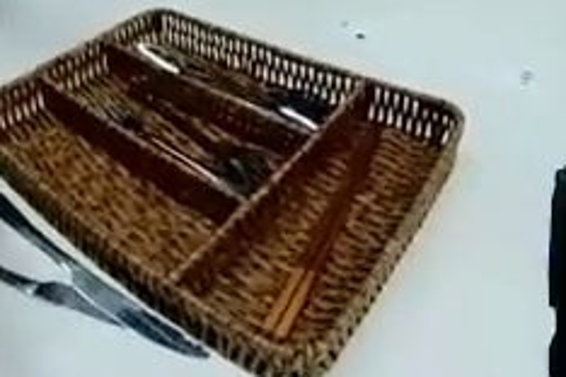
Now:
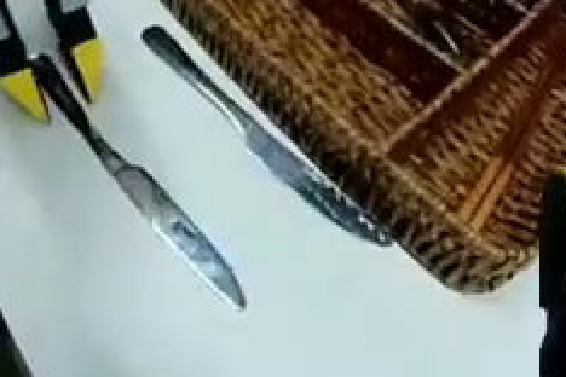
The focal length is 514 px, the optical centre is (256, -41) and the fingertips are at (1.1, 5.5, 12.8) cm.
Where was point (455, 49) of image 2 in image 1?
[247, 179]
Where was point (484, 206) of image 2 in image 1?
[290, 311]
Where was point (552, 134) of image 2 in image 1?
[357, 235]
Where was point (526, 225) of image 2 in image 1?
[334, 321]
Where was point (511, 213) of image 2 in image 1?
[321, 312]
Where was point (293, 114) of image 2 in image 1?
[106, 259]
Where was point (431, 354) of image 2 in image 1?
out of view
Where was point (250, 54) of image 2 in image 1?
[61, 214]
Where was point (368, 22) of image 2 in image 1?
[164, 171]
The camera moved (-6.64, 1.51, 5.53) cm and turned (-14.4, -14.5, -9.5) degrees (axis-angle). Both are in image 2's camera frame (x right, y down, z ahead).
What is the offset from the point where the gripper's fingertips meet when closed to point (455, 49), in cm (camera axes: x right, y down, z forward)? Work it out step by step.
In image 1: (247, 179)
Lens distortion: too large to triangulate
Depth ~ 34.6 cm
Right of the camera ~ 14.3 cm
Down from the camera ~ 6.5 cm
Offset = (right, down, depth) - fingertips = (14.3, 6.5, 34.6) - (1.1, 5.5, 12.8) = (13.2, 1.0, 21.8) cm
Between the fingers? no
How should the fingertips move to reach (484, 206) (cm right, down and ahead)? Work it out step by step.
In image 1: (290, 311)
Lens distortion: too large to triangulate
Depth ~ 24.4 cm
Right of the camera ~ 12.9 cm
Down from the camera ~ 13.9 cm
Offset = (right, down, depth) - fingertips = (12.9, 13.9, 24.4) - (1.1, 5.5, 12.8) = (11.8, 8.4, 11.6) cm
Between the fingers? no
